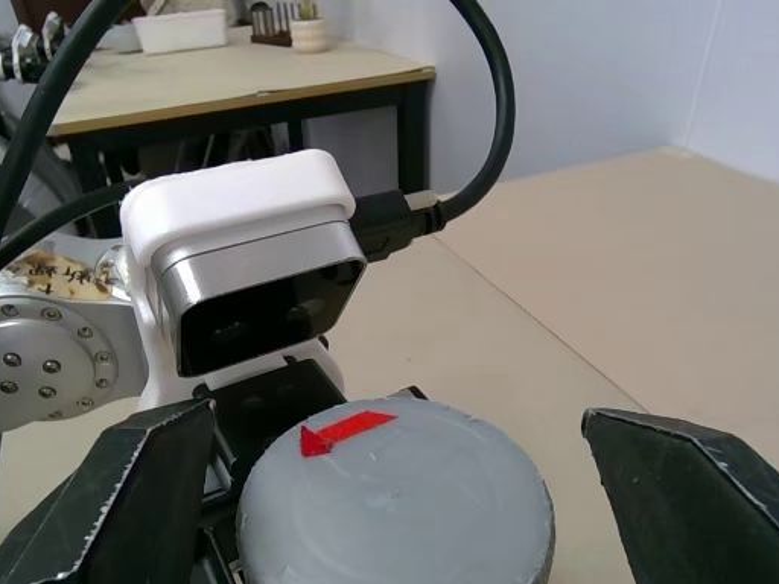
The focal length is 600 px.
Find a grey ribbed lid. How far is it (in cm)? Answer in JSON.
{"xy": [397, 548], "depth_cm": 8.9}
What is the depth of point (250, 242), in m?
0.119
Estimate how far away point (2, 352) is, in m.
0.198
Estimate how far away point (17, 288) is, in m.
0.191
